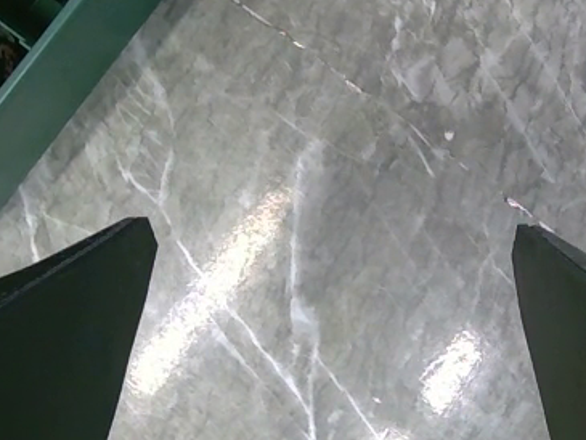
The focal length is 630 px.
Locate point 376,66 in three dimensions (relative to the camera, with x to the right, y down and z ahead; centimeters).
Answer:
(4.4, -8.2, 32.6)

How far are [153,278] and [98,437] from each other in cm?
21.8

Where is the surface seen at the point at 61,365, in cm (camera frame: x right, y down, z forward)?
(-3.8, 2.4, 11.2)

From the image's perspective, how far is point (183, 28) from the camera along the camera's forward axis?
336 mm

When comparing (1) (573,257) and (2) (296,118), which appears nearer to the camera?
(1) (573,257)

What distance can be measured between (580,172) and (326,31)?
15.4 cm

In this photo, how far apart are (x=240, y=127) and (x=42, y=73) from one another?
0.10m

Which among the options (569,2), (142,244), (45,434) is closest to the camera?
(45,434)

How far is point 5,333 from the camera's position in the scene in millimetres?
95

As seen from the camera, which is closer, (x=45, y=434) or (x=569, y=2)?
(x=45, y=434)

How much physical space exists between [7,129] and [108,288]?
184mm

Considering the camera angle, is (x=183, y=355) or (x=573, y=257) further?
(x=183, y=355)

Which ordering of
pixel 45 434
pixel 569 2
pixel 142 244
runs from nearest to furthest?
1. pixel 45 434
2. pixel 142 244
3. pixel 569 2

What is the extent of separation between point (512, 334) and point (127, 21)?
0.25 metres

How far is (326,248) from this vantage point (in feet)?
1.09

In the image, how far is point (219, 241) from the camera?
0.34 meters

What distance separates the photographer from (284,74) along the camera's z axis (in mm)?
331

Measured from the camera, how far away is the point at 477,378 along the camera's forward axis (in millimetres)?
328

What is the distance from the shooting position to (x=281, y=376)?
338 mm

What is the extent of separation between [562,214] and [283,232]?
148mm

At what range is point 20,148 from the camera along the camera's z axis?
0.31 m

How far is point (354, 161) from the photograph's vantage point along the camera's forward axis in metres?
0.33

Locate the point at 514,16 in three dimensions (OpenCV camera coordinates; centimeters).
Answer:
(11.8, -10.8, 31.8)
